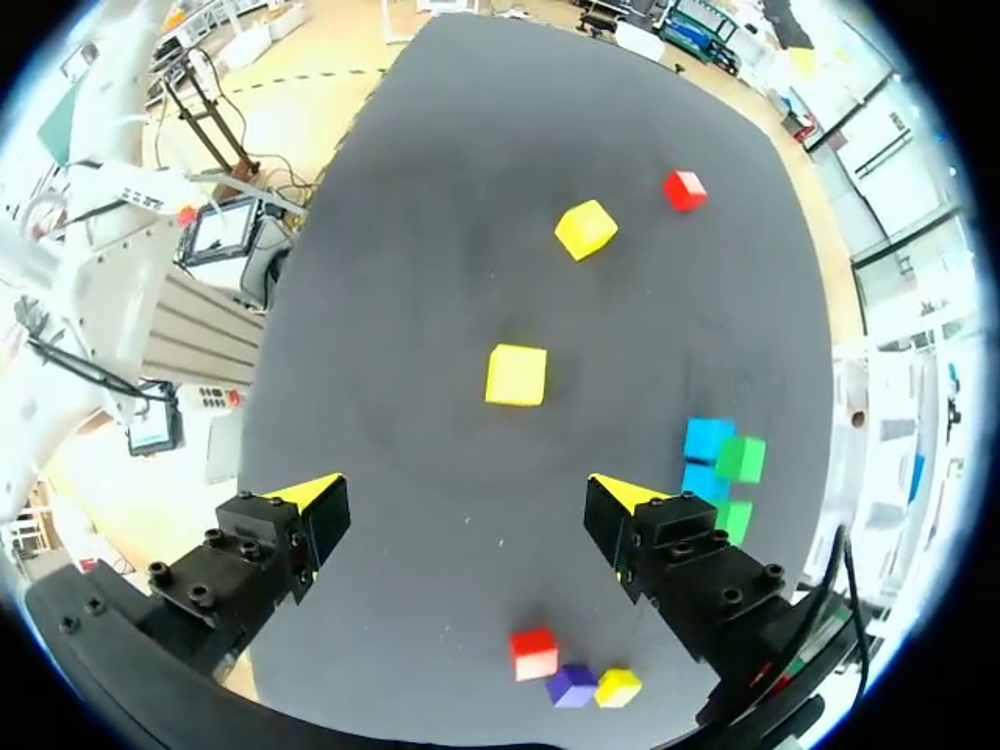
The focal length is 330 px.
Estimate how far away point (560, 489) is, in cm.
20.6
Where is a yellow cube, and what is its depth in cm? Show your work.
Location: (516, 377)
Endpoints: (513, 405), (519, 346)
Span in the image = √((519 − 513)² + (405 − 346)²) = 59 px
Real span ≈ 3.4 cm
Depth = focal length × real span / span in the image = 330 × 3.4 / 59 = 19.0 cm
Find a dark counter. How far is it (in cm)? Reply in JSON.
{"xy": [439, 188], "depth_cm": 23.3}
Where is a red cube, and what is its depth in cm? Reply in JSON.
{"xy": [683, 188], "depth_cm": 23.6}
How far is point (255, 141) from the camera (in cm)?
98.9
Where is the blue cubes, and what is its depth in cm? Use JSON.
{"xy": [707, 439], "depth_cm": 20.0}
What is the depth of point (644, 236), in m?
0.242
